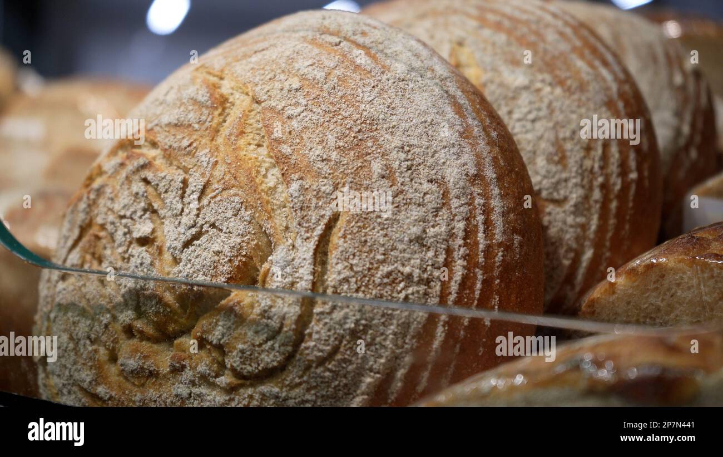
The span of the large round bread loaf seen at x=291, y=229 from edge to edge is 23.0 centimeters.
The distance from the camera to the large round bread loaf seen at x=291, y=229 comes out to 43.0 centimeters.
